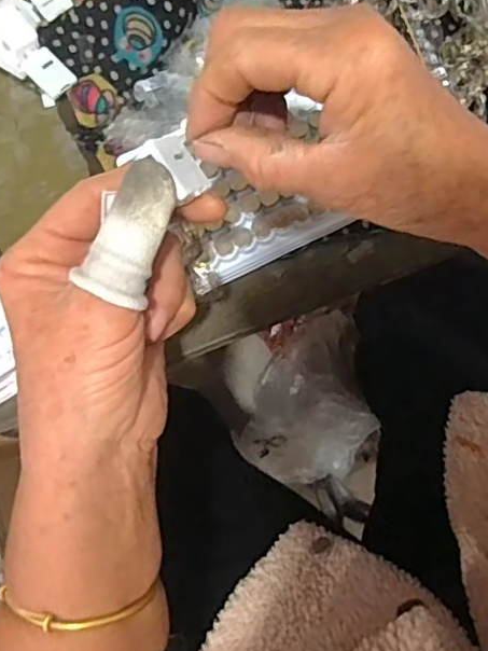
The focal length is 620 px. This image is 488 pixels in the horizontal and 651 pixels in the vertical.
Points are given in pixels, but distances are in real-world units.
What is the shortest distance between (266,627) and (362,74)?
38.6 centimetres

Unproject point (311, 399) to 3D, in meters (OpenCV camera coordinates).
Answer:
(0.099, 0.102, 0.889)

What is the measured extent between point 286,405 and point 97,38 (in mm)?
628

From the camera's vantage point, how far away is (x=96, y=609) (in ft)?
0.843

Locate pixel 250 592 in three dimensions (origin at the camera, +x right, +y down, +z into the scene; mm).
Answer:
(7, 189, 463)

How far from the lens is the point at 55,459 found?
24.0 cm

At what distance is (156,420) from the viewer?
26.9cm

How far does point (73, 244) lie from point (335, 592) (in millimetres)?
317

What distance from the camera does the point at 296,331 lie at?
99.4cm

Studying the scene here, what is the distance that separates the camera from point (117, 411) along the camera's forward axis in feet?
0.798

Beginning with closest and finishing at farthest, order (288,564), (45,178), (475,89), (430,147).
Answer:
(430,147) < (475,89) < (45,178) < (288,564)

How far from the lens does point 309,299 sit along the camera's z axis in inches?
14.47

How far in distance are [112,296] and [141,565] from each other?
11.8 centimetres

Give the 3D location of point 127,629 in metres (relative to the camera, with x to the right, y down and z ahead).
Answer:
(-0.046, 0.123, 0.270)

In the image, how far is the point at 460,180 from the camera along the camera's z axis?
208 mm

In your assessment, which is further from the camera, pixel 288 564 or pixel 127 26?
pixel 288 564

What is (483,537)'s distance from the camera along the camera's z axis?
1.300ft

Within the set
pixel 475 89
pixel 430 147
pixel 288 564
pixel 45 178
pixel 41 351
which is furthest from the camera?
pixel 288 564

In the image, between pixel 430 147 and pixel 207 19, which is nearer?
pixel 430 147

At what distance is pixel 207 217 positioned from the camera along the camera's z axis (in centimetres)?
26.0

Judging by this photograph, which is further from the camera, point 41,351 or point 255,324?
point 255,324

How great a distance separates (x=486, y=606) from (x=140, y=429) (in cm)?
22.8

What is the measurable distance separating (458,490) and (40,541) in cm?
27.3
